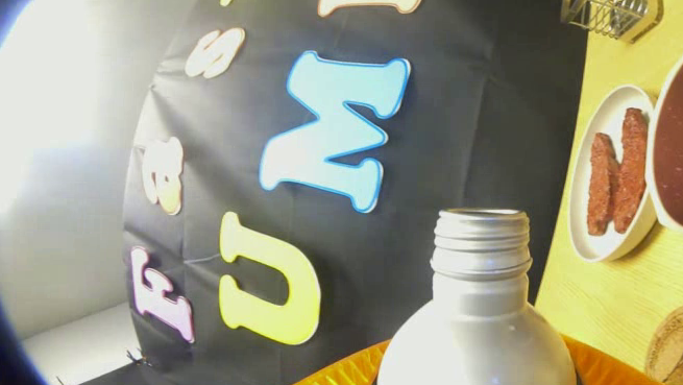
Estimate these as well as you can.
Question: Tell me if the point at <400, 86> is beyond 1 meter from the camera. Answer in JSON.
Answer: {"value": false}

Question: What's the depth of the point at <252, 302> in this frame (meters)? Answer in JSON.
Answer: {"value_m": 0.769}

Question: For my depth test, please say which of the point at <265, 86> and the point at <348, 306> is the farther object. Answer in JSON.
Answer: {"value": "point at <265, 86>"}

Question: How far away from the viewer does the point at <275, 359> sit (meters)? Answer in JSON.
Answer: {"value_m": 0.755}

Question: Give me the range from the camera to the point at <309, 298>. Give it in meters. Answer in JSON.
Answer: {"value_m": 0.703}

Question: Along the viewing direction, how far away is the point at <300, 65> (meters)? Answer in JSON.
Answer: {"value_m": 0.738}

